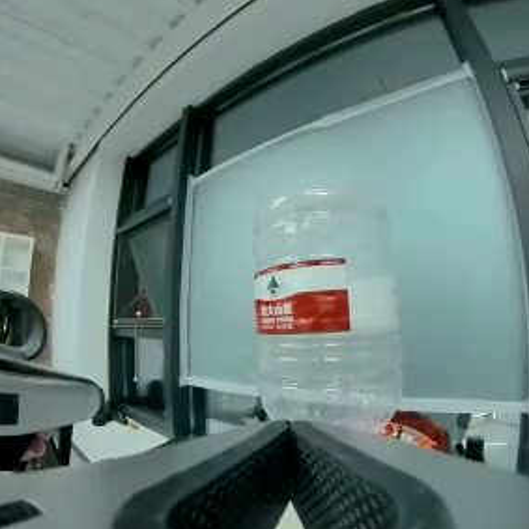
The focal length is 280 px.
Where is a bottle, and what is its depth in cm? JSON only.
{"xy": [328, 333], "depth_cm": 36.1}
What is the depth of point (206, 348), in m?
1.43
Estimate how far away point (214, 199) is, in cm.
153.9
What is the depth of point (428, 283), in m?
0.88
